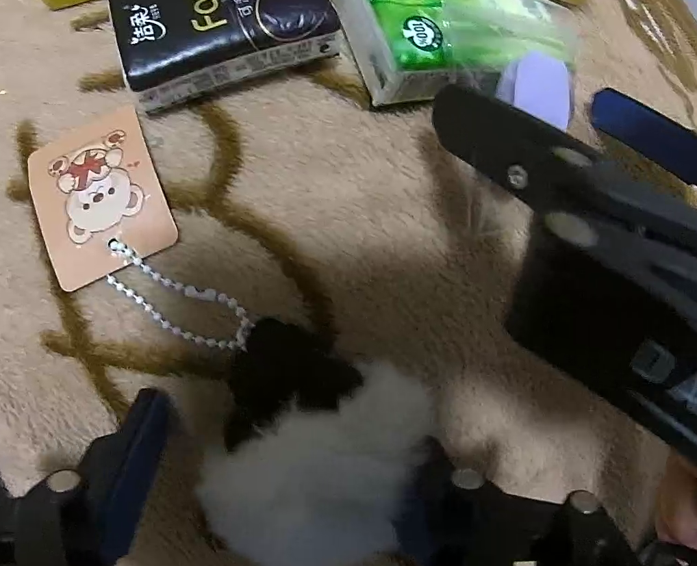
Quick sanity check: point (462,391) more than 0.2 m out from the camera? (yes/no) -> no
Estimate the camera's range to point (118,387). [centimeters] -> roughly 10.5 cm
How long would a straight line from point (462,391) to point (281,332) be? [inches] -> roughly 2.4 in
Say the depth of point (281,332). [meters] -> roughly 0.109 m
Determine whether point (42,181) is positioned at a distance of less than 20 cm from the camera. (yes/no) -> yes
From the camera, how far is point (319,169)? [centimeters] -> roughly 12.3 cm
